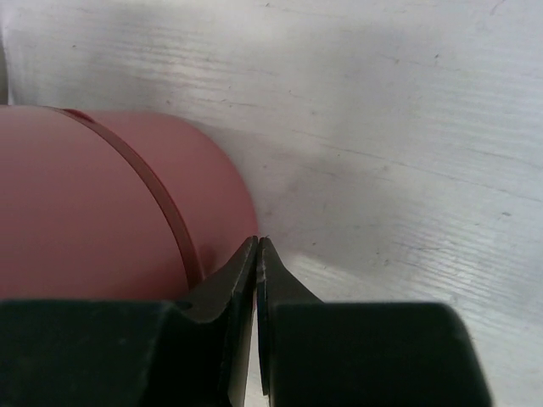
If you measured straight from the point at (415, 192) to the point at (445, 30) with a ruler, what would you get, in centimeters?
7.0 cm
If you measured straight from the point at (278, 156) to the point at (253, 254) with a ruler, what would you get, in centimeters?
6.9 cm
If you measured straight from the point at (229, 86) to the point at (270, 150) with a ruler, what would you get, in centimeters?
4.0 cm
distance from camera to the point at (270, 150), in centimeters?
Somewhere near 17.5 cm.
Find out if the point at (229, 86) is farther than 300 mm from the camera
No.
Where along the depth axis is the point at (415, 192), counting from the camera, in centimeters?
Close to 15.7 cm.
